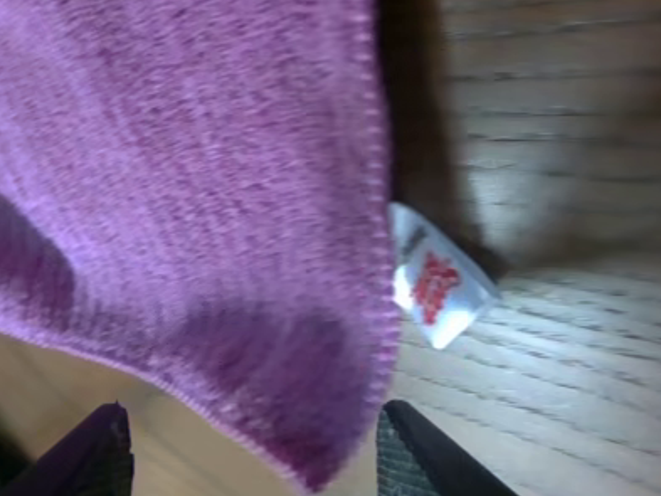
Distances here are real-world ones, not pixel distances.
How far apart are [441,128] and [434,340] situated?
0.141 ft

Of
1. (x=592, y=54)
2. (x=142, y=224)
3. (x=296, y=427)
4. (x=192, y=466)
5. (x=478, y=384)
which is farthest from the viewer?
(x=192, y=466)

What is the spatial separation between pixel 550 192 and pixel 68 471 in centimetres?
8.1

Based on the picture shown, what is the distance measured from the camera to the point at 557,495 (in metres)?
0.126

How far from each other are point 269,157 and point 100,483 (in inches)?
2.55

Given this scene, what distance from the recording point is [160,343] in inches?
5.90

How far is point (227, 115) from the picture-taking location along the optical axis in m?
0.108

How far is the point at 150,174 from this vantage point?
0.428 feet

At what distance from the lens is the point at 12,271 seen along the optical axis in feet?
0.598

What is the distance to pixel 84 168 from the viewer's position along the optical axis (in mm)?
145

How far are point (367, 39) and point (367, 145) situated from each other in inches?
0.65

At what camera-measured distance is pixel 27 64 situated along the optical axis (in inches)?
5.29

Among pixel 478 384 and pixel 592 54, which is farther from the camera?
pixel 478 384

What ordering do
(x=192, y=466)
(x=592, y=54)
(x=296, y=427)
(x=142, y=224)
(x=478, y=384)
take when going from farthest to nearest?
(x=192, y=466)
(x=142, y=224)
(x=478, y=384)
(x=296, y=427)
(x=592, y=54)

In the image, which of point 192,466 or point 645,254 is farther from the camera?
point 192,466

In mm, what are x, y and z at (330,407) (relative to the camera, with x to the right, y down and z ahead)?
(0, 29, 101)

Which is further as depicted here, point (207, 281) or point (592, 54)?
point (207, 281)

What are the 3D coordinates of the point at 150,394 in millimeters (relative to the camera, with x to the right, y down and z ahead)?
(-71, 58, 207)

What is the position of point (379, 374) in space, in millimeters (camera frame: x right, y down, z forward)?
(8, 22, 98)

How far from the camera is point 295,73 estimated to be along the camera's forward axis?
0.311ft

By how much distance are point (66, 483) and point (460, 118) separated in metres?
0.078

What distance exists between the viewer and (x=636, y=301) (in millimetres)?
94

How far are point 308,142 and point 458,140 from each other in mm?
25
